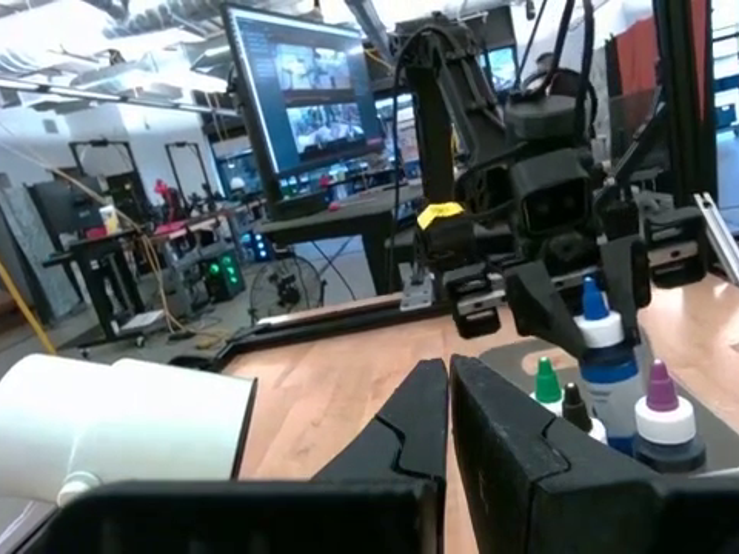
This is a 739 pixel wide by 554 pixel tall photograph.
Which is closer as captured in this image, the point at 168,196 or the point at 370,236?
the point at 370,236

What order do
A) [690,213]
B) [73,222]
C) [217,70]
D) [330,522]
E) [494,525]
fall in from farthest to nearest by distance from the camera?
[217,70], [73,222], [690,213], [494,525], [330,522]

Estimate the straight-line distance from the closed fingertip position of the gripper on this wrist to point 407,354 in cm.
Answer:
55.7

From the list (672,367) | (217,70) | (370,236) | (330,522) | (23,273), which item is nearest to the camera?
(330,522)

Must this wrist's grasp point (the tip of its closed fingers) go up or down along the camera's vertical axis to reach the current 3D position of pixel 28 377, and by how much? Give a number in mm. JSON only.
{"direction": "down", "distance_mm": 42}

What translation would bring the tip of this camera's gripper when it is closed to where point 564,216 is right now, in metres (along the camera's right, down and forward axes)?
(0.123, -0.064, 0.240)

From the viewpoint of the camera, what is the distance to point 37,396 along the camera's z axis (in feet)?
1.011

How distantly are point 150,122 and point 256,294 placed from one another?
8.046 feet

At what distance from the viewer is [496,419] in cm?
7.5

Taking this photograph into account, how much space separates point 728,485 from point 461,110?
0.512 m

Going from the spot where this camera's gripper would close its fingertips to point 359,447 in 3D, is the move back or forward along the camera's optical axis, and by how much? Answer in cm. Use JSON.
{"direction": "back", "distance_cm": 4.2}

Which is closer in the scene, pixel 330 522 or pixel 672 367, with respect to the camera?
pixel 330 522

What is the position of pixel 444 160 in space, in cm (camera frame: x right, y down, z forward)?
(10.2, -15.7, 67.0)

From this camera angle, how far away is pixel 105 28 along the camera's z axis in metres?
4.151

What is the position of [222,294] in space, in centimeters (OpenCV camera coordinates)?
(-129.3, 15.8, 448.3)

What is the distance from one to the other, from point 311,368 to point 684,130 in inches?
23.78

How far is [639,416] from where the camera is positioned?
250 mm

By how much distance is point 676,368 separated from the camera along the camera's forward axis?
1.520ft

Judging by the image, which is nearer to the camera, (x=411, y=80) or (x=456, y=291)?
(x=456, y=291)

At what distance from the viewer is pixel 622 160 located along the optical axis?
695 mm

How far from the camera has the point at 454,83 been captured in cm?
51.7

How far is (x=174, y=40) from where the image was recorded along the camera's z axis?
4.738m

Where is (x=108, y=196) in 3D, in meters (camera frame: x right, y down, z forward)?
(-2.056, -0.638, 4.043)

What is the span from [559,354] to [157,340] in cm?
386.0

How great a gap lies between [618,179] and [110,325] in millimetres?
4051

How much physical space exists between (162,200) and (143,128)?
2.630 feet

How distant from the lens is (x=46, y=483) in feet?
0.985
